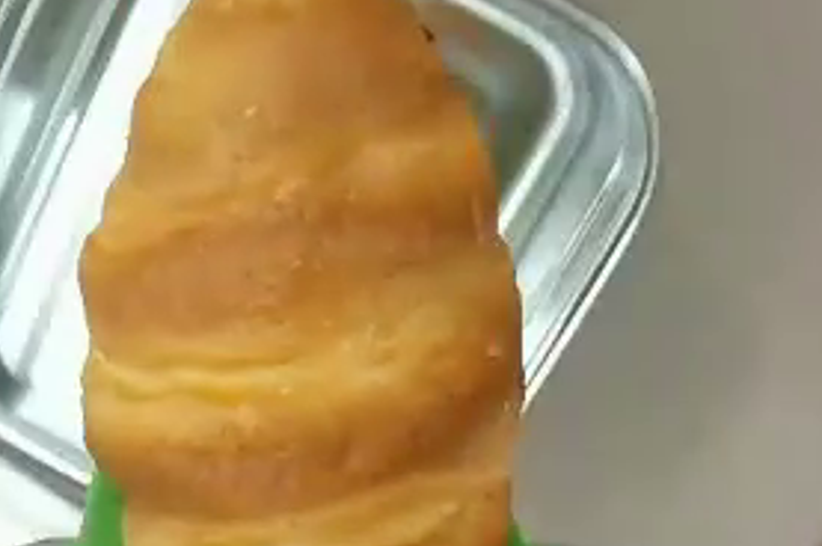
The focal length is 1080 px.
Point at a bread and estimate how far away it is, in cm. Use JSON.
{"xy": [304, 384], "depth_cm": 9.9}
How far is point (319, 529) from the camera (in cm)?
10.0
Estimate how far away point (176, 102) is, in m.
0.105
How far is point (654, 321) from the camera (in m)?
0.251
